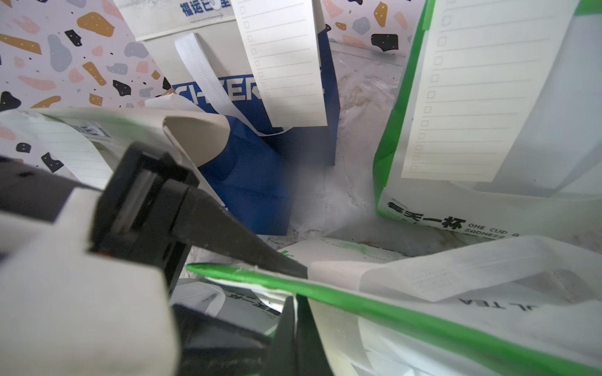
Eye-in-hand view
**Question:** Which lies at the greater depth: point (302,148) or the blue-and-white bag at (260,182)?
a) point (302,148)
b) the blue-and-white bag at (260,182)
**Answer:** a

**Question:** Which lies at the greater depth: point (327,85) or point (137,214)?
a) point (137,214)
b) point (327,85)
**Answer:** b

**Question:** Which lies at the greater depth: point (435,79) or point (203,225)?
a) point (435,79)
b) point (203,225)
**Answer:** a

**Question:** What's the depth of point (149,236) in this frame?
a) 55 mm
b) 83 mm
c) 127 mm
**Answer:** b

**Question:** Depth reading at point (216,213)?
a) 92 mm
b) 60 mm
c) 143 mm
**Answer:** a

